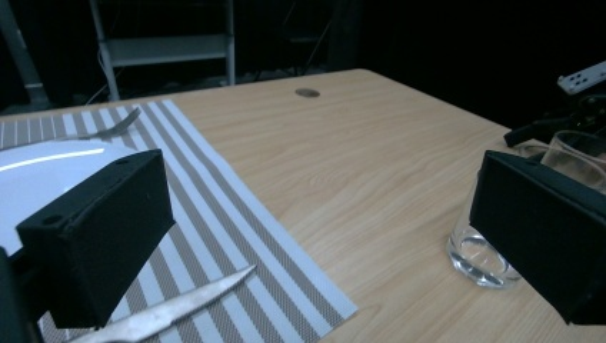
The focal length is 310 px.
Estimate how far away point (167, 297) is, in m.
0.23
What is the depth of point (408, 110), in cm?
59.1
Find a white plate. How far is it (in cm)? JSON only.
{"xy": [45, 167], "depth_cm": 32.8}
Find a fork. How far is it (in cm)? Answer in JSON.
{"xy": [115, 130], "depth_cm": 40.4}
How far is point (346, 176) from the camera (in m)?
0.39
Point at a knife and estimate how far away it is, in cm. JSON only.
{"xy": [143, 325], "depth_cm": 20.7}
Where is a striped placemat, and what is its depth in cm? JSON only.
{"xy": [289, 305], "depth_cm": 23.6}
